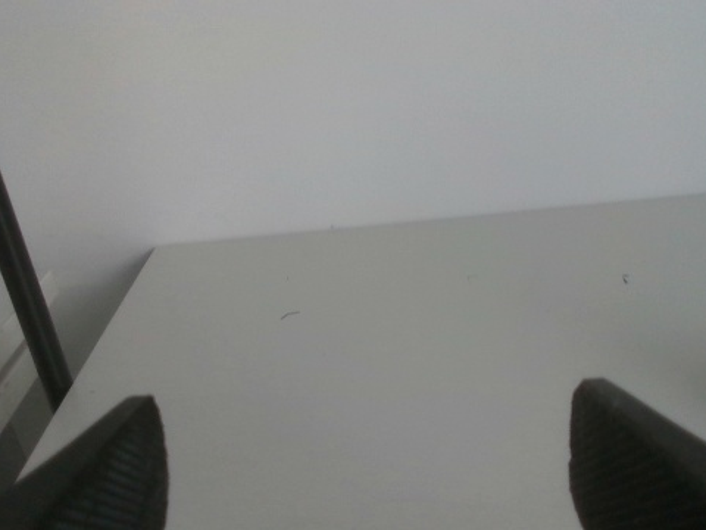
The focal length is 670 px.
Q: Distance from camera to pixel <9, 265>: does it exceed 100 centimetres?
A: Nope.
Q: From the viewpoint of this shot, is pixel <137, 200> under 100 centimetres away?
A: Yep.
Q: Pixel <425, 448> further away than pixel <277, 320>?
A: Nope.
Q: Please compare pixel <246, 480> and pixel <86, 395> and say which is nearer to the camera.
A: Pixel <246, 480>.
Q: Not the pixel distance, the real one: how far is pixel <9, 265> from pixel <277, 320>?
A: Approximately 18.9 centimetres.
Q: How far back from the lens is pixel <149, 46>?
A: Approximately 58.5 centimetres.
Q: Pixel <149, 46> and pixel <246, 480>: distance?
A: Approximately 39.9 centimetres.
